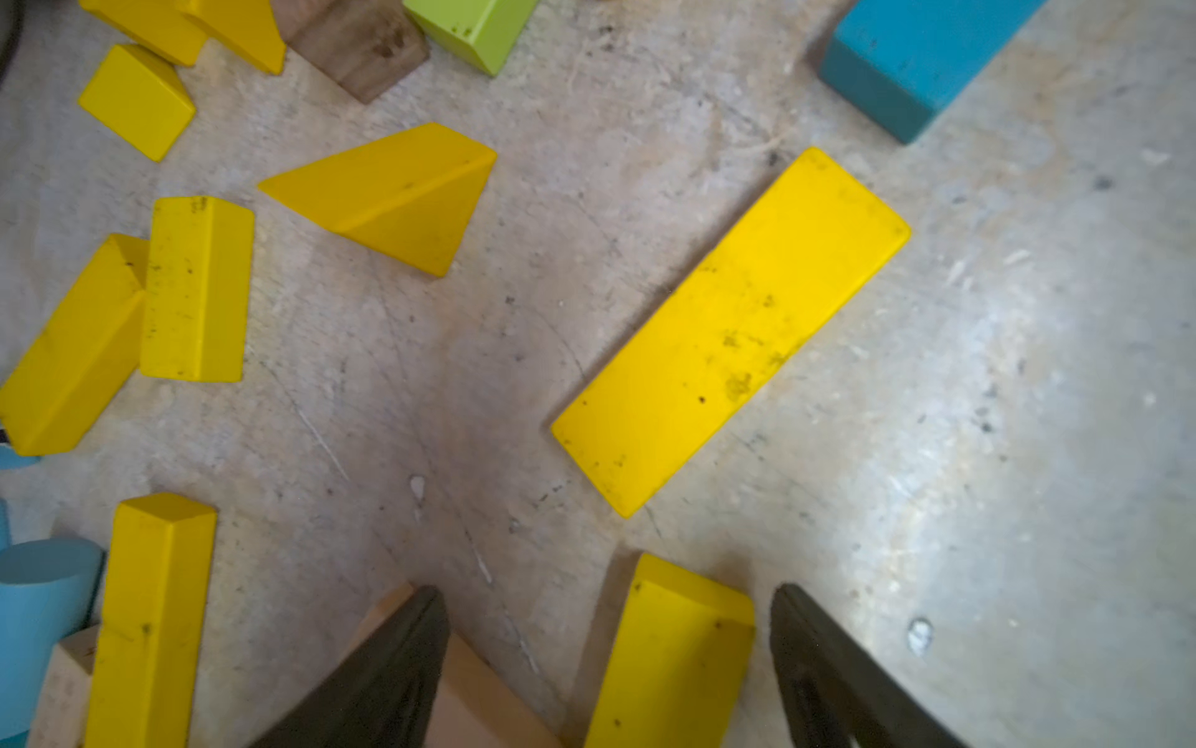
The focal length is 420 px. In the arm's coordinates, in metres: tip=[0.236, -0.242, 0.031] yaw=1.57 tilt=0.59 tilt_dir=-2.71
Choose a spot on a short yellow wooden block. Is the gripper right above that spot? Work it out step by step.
Short yellow wooden block: pixel (678, 649)
Going straight down, the gripper lands at: (626, 568)
Error right in the image ≈ 0.015 m
Error up in the image ≈ -0.011 m
Image right, in the arm's axes = (cos(yaw), sin(yaw)) = (cos(1.57), sin(1.57)) = (0.001, 1.000)
Image up, in the arm's axes = (-sin(yaw), cos(yaw)) = (-1.000, 0.001)
Move = error right × image right + error up × image up = 0.015 × (0.001, 1.000) + (-0.011) × (-1.000, 0.001) = (0.011, 0.015) m
Target = tip + move = (0.236, -0.242) + (0.011, 0.015) = (0.247, -0.227) m
Length of the move = √(0.011² + 0.015²) = 0.019 m
Lined up (within 0.02 m)? 0.019 < 0.02, so yes
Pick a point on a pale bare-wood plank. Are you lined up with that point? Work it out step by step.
Pale bare-wood plank: pixel (465, 687)
Going straight down, the gripper lands at: (626, 568)
Error right in the image ≈ -0.045 m
Error up in the image ≈ -0.032 m
Image right, in the arm's axes = (cos(yaw), sin(yaw)) = (cos(1.57), sin(1.57)) = (0.001, 1.000)
Image up, in the arm's axes = (-sin(yaw), cos(yaw)) = (-1.000, 0.001)
Move = error right × image right + error up × image up = -0.045 × (0.001, 1.000) + (-0.032) × (-1.000, 0.001) = (0.032, -0.045) m
Target = tip + move = (0.236, -0.242) + (0.032, -0.045) = (0.268, -0.287) m
Length of the move = √(0.032² + (-0.045)²) = 0.055 m
Lined up (within 0.02 m)? 0.055 ≥ 0.02, so no
